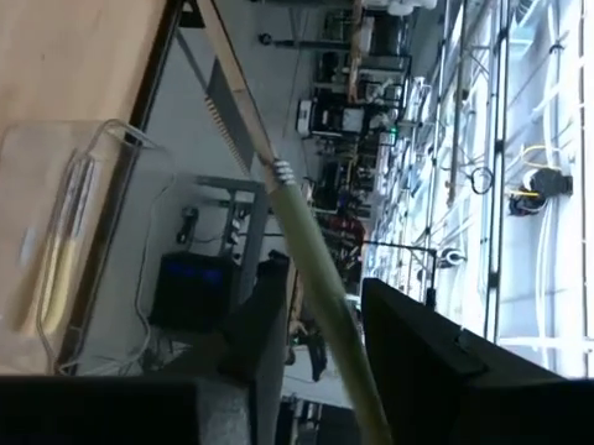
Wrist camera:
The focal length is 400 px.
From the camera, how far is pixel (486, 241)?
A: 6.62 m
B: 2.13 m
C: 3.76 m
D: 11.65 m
C
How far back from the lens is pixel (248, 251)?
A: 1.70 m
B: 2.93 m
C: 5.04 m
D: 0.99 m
B
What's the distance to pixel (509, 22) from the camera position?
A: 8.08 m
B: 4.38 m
B
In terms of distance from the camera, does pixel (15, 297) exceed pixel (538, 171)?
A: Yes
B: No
B
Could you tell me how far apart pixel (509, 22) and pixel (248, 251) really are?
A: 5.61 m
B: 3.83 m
B
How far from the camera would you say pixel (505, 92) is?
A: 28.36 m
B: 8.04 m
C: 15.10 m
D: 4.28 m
D
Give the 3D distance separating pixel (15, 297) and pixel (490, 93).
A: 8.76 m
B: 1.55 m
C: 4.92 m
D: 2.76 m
C
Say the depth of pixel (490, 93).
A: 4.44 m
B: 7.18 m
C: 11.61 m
A
